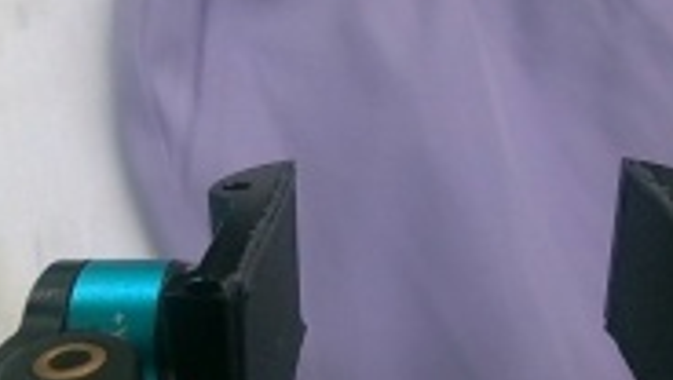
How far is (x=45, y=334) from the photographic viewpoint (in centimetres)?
8.1

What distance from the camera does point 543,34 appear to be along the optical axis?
29.4 cm

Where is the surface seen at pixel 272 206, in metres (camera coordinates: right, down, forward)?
(-0.008, 0.002, 0.097)

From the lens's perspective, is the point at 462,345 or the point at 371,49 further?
the point at 371,49

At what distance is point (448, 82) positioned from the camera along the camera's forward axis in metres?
0.264

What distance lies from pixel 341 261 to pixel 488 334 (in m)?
0.042

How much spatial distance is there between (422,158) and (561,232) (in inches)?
1.81

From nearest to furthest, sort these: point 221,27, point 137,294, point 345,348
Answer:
1. point 137,294
2. point 345,348
3. point 221,27

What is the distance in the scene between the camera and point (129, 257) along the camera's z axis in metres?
0.196

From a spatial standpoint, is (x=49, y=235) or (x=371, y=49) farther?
(x=371, y=49)

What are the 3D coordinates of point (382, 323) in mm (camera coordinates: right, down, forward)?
(12, 33, 194)

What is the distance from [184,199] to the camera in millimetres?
211

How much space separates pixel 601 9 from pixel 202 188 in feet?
0.617

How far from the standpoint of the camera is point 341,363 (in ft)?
0.606

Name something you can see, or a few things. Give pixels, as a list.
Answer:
- shorts (634, 147)

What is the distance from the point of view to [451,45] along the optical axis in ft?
0.915

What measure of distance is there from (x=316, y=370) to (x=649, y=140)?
147 mm

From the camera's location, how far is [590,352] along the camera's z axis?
0.197 meters
